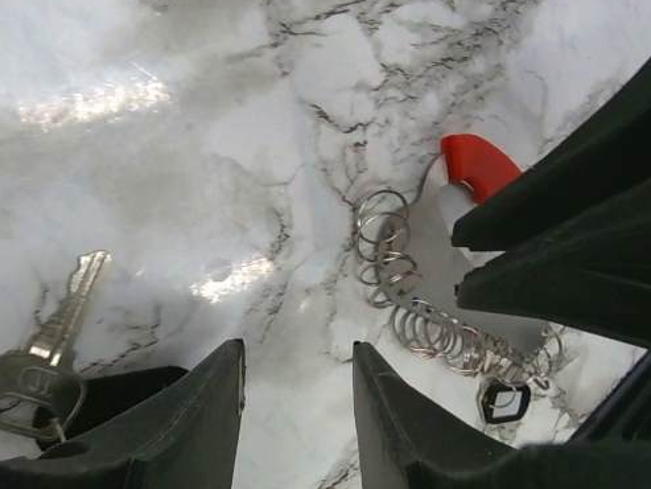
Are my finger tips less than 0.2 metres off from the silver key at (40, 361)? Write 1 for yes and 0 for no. 1
